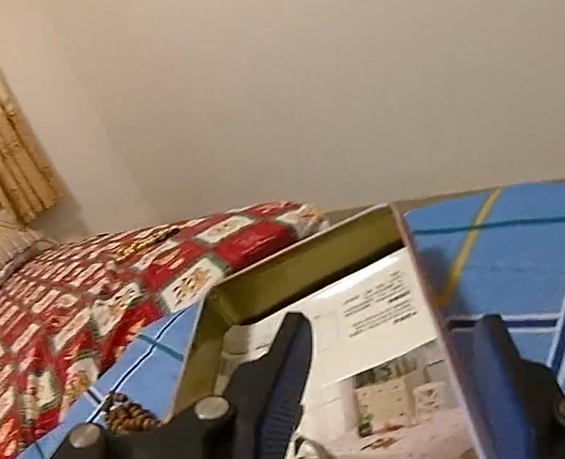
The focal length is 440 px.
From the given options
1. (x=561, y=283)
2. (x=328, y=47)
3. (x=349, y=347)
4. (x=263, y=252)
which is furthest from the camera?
(x=328, y=47)

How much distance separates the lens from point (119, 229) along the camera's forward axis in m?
2.452

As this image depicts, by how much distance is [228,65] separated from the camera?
1.551 m

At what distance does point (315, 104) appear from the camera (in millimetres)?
1449

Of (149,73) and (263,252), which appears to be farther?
(149,73)

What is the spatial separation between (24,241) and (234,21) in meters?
1.287

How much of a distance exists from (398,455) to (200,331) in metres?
0.153

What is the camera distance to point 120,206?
7.978ft

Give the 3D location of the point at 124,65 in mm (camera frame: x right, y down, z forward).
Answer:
(-778, -743, 1896)

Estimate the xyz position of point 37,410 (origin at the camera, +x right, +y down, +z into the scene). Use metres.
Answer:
(-0.286, 0.197, 0.411)

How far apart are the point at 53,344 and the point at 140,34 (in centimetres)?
156.1

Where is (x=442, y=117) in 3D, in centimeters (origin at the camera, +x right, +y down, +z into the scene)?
(46.6, -33.4, 121.5)

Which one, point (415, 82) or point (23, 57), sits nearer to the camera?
point (415, 82)

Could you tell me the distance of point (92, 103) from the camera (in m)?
2.239

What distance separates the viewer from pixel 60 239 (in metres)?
2.222

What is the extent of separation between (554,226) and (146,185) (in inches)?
92.69

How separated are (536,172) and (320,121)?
73.5cm

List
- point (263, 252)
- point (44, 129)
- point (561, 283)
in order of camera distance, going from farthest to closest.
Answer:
point (44, 129) → point (263, 252) → point (561, 283)

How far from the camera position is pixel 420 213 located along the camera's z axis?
32.8 cm

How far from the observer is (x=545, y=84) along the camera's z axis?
0.975m

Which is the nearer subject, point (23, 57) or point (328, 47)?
point (328, 47)

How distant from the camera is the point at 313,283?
0.308m

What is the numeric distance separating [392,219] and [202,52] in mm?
1521
